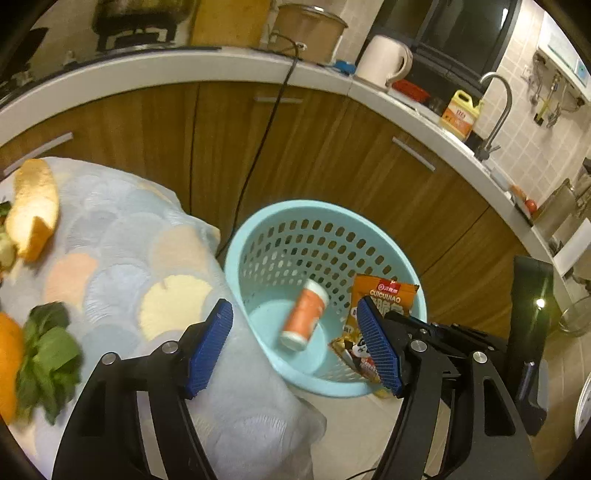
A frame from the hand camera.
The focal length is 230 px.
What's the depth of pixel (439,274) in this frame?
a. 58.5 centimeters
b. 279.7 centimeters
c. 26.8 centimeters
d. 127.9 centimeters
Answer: a. 58.5 centimeters
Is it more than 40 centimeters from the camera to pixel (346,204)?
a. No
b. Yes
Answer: b. Yes
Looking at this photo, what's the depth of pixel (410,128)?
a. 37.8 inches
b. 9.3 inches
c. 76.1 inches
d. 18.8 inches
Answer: d. 18.8 inches
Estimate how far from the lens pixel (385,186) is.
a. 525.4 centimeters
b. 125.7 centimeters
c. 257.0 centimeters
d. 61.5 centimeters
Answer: d. 61.5 centimeters
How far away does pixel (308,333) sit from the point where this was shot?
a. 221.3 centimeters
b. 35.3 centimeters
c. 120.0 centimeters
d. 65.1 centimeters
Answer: b. 35.3 centimeters
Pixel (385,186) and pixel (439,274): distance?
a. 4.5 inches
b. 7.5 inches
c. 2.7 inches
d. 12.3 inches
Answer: d. 12.3 inches
